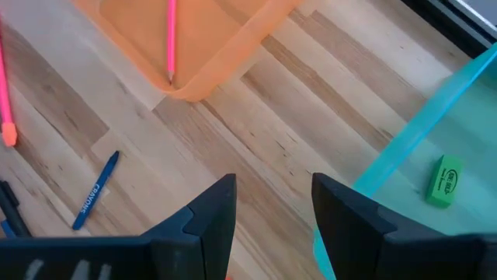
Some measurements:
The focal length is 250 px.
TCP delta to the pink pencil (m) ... 0.101 to the left, 0.063 up and 0.194 forward
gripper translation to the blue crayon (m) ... 0.173 to the left, 0.084 down and 0.127 forward
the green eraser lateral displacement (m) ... 0.174 to the right
